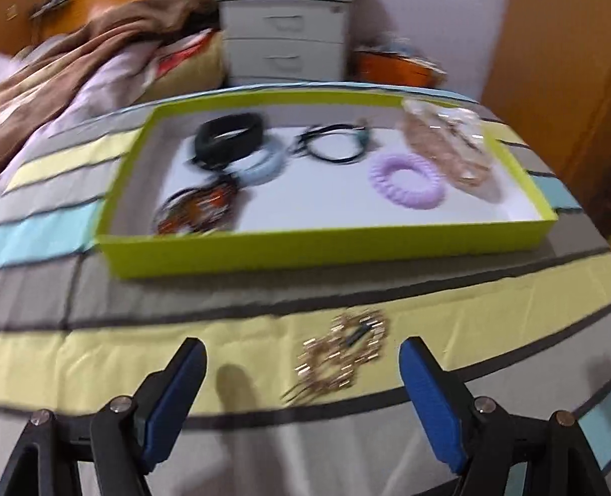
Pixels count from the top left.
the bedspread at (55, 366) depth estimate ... 11.3 centimetres.
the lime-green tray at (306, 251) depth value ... 14.7 centimetres.
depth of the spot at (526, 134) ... 72.9 centimetres.
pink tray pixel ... No pink tray in view.
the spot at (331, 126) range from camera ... 24.1 centimetres.
